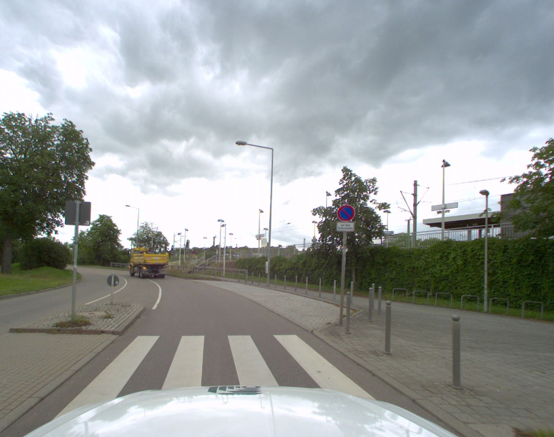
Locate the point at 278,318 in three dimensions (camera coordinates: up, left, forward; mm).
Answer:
(-2823, -12, 9010)

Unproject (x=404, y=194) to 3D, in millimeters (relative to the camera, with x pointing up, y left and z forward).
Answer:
(1995, -11705, 33440)

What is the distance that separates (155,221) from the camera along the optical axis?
58.5m

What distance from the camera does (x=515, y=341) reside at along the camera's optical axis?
8.08 meters

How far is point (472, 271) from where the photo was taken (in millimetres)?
21122

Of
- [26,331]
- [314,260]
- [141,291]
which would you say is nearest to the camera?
[26,331]

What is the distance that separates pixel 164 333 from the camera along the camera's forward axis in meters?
6.67

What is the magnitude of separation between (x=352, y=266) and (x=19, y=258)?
4058 centimetres

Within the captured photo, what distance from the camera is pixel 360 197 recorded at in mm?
24282

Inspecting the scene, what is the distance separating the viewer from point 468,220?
36.9m

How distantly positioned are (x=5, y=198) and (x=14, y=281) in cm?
751

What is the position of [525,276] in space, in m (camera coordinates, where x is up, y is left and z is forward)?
(-3.25, -13.06, 19.20)

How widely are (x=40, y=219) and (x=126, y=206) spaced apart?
26.8 m

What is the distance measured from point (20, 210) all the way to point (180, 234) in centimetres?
2542

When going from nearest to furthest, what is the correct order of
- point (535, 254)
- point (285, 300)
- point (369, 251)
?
point (285, 300)
point (535, 254)
point (369, 251)

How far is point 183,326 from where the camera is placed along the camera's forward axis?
760 centimetres

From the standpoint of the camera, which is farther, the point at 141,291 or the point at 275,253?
the point at 275,253

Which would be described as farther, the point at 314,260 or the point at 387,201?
the point at 314,260

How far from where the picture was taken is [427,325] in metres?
9.24

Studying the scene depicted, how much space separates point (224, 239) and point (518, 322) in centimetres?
2806

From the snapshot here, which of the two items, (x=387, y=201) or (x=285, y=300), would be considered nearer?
(x=285, y=300)

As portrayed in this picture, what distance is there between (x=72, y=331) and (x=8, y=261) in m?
24.9

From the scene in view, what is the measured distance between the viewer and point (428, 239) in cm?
2367
